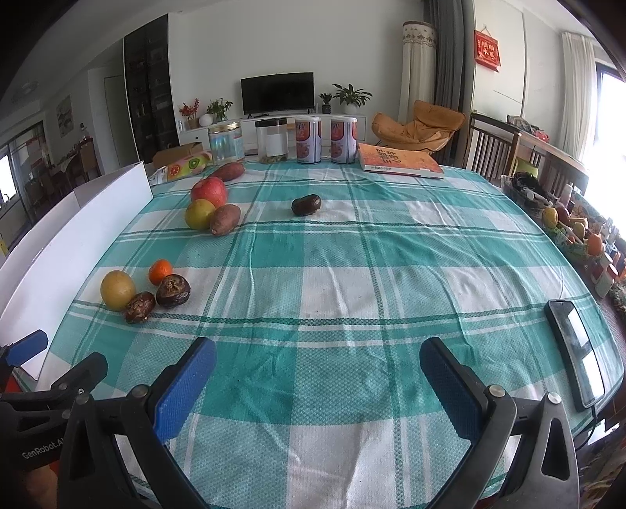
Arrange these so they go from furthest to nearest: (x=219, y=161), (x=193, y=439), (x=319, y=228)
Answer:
(x=219, y=161) → (x=319, y=228) → (x=193, y=439)

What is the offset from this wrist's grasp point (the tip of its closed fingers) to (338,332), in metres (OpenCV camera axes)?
(0.018, 0.020, 0.081)

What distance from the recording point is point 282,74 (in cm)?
210.0

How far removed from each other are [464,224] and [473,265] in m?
0.11

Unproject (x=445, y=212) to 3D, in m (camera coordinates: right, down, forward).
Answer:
(0.229, -0.102, 0.376)

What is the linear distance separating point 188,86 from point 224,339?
340.8 cm

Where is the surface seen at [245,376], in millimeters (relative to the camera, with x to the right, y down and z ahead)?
(-58, 87, 177)

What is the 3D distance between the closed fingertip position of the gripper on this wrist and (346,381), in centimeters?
7.2

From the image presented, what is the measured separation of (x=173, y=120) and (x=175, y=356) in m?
3.41

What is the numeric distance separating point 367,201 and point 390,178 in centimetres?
14.0

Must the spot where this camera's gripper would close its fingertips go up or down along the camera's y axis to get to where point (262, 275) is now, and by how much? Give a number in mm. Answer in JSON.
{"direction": "up", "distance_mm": 29}

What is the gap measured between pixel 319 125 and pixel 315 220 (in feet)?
1.03

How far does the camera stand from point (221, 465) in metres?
0.12

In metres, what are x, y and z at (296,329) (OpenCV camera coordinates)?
(-0.018, 0.054, 0.214)

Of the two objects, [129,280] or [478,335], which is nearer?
[478,335]

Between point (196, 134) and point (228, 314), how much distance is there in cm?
314.1

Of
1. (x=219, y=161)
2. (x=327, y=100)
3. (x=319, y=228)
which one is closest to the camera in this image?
(x=319, y=228)

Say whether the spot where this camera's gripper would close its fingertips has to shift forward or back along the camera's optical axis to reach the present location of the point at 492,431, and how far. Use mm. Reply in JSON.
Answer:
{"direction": "back", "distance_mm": 88}

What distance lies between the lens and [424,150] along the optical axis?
1561mm

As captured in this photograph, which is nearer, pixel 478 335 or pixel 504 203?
pixel 478 335

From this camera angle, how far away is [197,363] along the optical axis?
0.277 feet

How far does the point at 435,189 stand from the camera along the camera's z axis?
45.5 centimetres

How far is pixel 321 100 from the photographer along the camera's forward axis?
2.32m

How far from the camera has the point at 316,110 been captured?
2.42 metres

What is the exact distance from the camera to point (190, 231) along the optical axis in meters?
0.35

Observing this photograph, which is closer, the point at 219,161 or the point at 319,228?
the point at 319,228

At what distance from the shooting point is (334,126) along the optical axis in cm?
50.7
